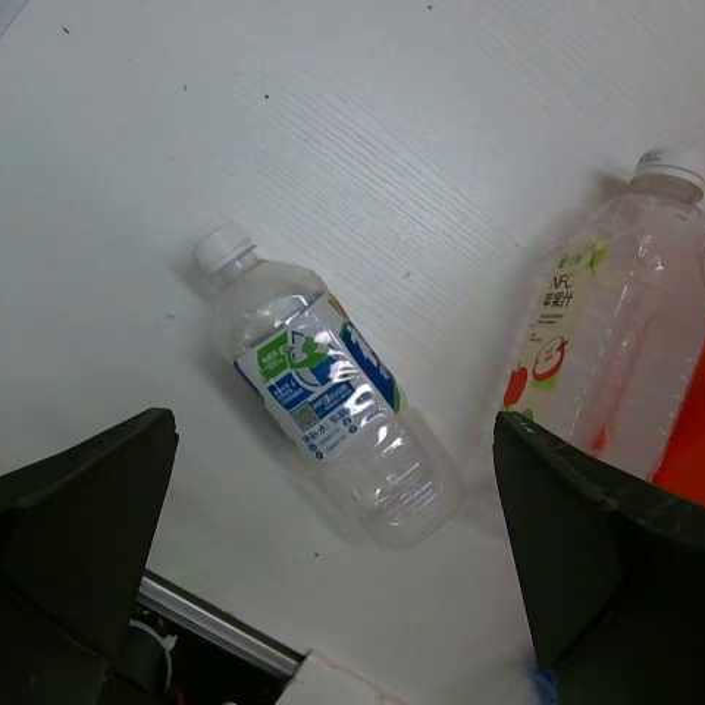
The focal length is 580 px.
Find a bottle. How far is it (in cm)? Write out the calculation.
Pixel: (282, 329)
Edges: (212, 235), (431, 531)
Size in the image = √((431 − 212)² + (531 − 235)²) = 368 px
Real size ≈ 19.2 cm
Distance = focal length × real size ÷ size in the image = 580 × 19.2 ÷ 368 = 30.3 cm
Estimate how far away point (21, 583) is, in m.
0.083
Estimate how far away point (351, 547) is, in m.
0.366
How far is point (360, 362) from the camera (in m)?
0.292
